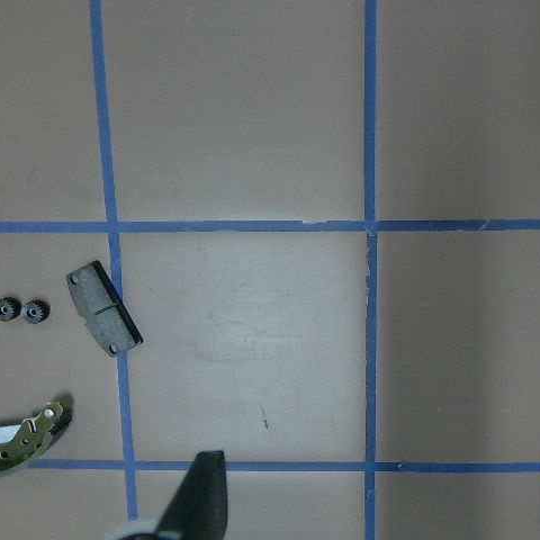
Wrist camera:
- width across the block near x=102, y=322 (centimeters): 4.1
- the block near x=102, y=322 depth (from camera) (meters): 0.491
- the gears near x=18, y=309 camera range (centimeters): 49.9
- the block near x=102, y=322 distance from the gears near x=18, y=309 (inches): 3.4
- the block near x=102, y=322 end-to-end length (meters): 0.089
